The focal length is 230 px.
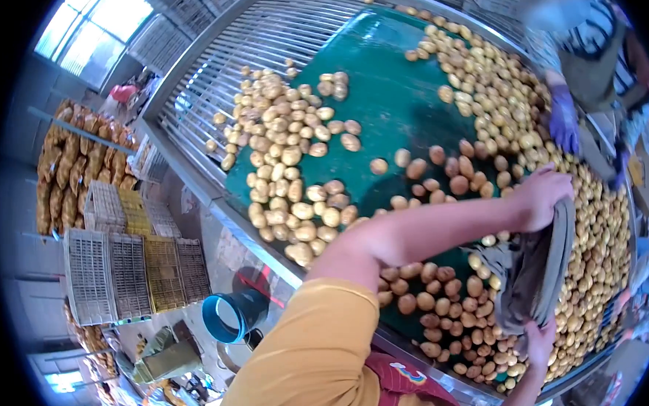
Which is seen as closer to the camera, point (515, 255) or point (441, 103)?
point (515, 255)

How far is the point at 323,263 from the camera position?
267 mm

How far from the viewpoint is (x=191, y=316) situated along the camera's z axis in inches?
62.71

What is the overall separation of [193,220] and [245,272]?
781 mm

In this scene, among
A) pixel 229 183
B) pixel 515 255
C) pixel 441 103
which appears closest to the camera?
pixel 515 255

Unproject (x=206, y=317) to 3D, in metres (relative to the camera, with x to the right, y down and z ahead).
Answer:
(-0.733, 0.690, 1.117)

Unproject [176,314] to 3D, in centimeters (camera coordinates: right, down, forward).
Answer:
(-147.5, 105.9, 165.9)

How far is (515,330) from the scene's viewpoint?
274mm

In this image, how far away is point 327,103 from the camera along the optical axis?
1.909 feet

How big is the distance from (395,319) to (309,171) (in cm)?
42.8

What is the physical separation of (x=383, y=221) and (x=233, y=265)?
1.427 meters

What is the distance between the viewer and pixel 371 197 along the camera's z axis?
1.726 feet

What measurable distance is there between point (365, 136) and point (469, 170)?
273mm

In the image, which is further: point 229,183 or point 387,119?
point 229,183

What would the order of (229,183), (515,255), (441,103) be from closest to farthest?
(515,255) → (441,103) → (229,183)

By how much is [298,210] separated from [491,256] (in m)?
0.470

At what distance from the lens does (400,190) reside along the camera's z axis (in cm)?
51.8

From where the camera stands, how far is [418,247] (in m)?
0.266

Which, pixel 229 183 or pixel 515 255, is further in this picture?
pixel 229 183

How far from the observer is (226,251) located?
1.518 meters

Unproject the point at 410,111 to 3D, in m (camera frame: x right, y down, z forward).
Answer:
(0.225, -0.246, 0.535)

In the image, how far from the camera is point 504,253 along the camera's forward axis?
392 millimetres

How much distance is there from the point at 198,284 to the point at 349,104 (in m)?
1.634
